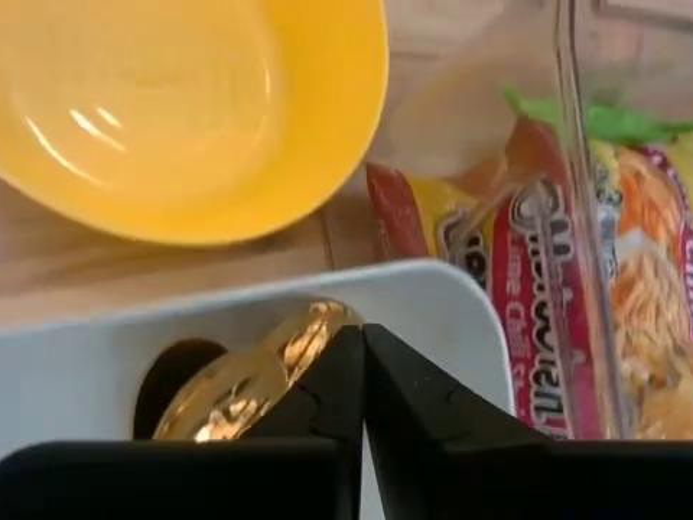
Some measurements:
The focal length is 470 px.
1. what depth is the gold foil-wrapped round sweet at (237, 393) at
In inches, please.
approx. 4.9 inches
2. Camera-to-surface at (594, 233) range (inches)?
approx. 4.7 inches
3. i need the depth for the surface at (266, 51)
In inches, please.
approx. 6.6 inches
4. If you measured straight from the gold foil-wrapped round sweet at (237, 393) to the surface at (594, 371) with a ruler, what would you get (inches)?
approx. 3.7 inches
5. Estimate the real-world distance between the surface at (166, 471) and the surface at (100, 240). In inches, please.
approx. 4.9 inches
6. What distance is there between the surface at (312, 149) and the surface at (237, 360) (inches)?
approx. 2.7 inches
